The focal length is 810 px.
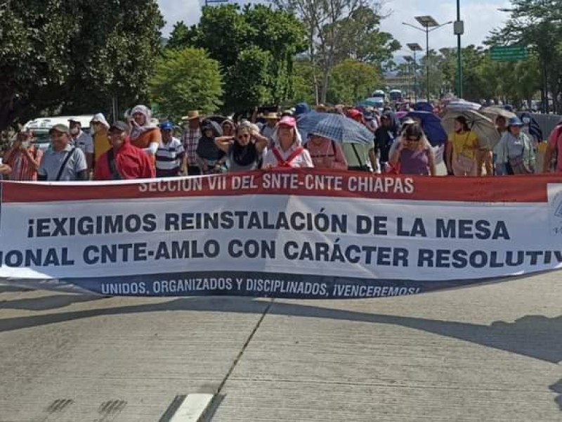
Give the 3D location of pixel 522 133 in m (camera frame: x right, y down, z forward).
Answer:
(3.84, -1.24, 12.93)

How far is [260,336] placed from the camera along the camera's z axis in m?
6.27

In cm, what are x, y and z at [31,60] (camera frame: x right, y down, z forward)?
(-508, -308, 1656)

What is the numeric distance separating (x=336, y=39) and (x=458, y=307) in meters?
46.4

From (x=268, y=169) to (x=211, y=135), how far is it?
503 centimetres

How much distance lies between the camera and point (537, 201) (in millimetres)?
6645

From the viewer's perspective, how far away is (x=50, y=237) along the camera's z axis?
7.02 metres

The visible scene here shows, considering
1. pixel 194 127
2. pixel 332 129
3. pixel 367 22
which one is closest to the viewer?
pixel 332 129

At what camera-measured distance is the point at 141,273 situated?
6949 millimetres

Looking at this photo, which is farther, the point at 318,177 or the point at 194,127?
the point at 194,127

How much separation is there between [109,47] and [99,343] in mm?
14523

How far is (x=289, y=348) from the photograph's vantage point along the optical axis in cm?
599

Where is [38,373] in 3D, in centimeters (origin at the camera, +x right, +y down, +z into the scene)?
(-169, 113, 566)

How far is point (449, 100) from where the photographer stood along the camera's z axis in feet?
72.6

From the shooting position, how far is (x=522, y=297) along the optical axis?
7.59 metres

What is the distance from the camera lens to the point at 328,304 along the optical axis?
7.26 metres

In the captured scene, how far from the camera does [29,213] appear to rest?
7.06 meters

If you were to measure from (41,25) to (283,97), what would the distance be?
25.1 meters

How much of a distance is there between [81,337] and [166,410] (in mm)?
1795

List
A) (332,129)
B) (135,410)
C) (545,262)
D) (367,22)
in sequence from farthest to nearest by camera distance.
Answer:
(367,22) > (332,129) > (545,262) > (135,410)

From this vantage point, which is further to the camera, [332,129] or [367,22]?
[367,22]

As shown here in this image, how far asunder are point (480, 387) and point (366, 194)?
2166 millimetres
